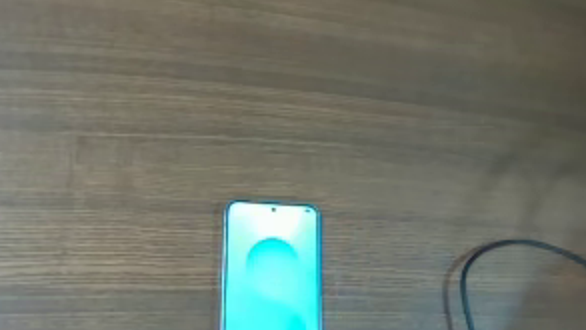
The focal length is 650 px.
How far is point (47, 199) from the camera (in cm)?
42.9
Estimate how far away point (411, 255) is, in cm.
50.7
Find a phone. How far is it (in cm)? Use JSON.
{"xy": [273, 267], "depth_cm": 46.0}
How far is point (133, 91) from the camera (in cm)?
47.2
